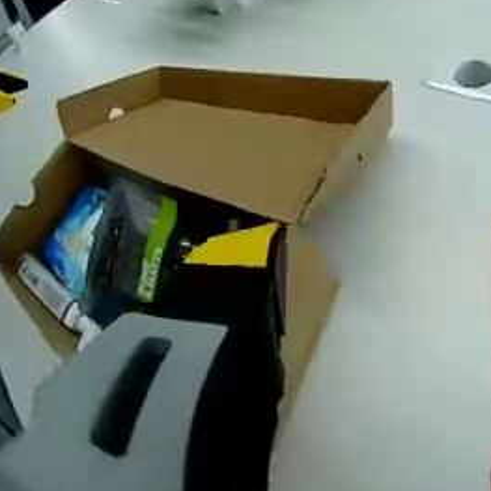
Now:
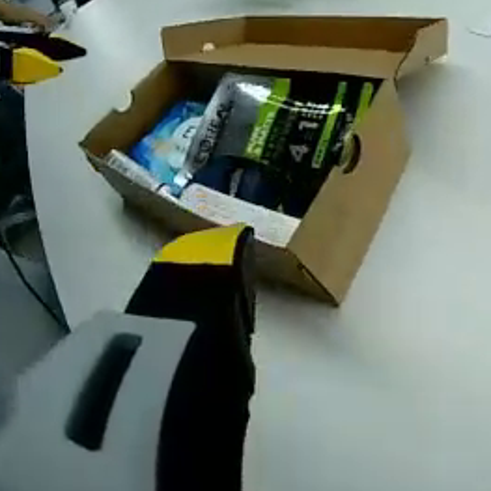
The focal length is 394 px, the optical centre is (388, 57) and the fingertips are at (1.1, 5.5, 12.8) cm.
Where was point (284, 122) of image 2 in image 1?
[176, 255]
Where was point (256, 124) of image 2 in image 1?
[145, 257]
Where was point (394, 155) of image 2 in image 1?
[322, 290]
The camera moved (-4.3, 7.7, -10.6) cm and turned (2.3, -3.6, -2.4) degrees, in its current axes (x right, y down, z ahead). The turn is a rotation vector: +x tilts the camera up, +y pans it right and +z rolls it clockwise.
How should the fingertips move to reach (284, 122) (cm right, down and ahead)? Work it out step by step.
In image 1: (176, 255)
Lens distortion: too large to triangulate
Estimated depth ≈ 29.7 cm
Right of the camera ≈ -8.1 cm
Down from the camera ≈ 5.1 cm
From the fingertips = (right, down, depth) - fingertips = (-8.1, 5.1, 29.7) - (1.1, 5.5, 12.8) = (-9.2, -0.4, 16.9) cm
Between the fingers? no
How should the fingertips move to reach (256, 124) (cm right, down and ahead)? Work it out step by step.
In image 1: (145, 257)
Lens distortion: too large to triangulate
Estimated depth ≈ 30.5 cm
Right of the camera ≈ -10.7 cm
Down from the camera ≈ 5.5 cm
From the fingertips = (right, down, depth) - fingertips = (-10.7, 5.5, 30.5) - (1.1, 5.5, 12.8) = (-11.8, 0.0, 17.7) cm
Between the fingers? no
